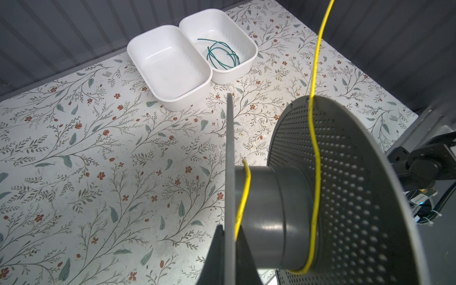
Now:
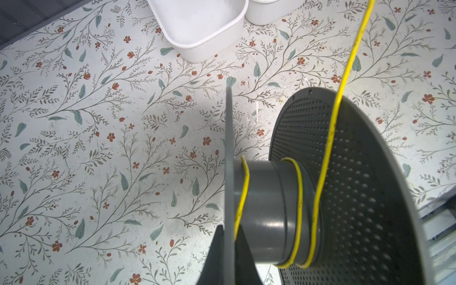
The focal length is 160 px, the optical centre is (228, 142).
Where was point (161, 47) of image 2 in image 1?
[147, 101]
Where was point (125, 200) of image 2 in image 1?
[115, 232]
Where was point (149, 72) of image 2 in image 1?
[137, 120]
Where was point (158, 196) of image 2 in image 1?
[147, 222]
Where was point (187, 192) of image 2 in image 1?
[174, 214]
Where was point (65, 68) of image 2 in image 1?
[56, 120]
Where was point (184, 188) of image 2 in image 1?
[171, 211]
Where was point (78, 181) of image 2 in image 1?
[65, 221]
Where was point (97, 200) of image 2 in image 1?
[86, 236]
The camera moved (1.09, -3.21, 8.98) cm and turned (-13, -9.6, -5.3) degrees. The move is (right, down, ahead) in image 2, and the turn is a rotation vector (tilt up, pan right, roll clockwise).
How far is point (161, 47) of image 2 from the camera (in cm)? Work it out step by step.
Match in image 1: (147, 101)
Lens distortion: small, but non-square pixels can throw off triangulation
Estimated depth ≈ 35.5 cm
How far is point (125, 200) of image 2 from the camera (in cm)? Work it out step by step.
Match in image 1: (115, 232)
Lens distortion: small, but non-square pixels can throw off triangulation
Estimated depth ≈ 30.2 cm
